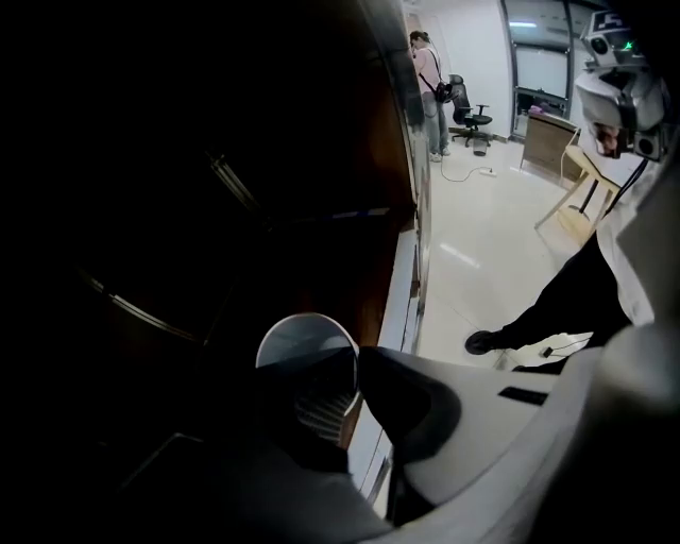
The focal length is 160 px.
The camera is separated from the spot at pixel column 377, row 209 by 0.273 m.
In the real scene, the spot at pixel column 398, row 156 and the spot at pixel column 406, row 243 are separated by 0.124 m, point to point.
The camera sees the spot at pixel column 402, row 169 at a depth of 0.206 m.
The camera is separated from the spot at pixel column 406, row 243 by 0.212 m.
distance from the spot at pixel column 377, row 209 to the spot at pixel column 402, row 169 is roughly 0.083 m
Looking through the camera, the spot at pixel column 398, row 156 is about 0.192 m away.
